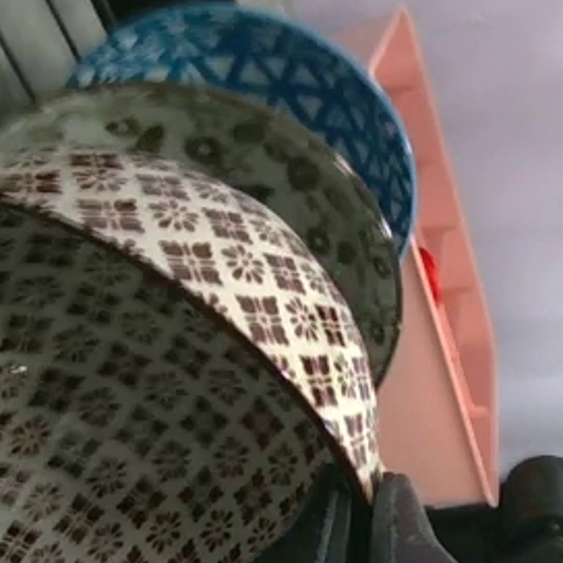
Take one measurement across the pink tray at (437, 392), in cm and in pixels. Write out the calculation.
Actual size ≈ 35.6 cm
Edge pixels: (399, 11), (447, 503)
Size in the image = sqrt((447 - 399)^2 + (503 - 11)^2) = 494 px
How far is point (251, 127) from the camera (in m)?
0.19
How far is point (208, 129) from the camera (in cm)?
19.1
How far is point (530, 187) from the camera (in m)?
0.74
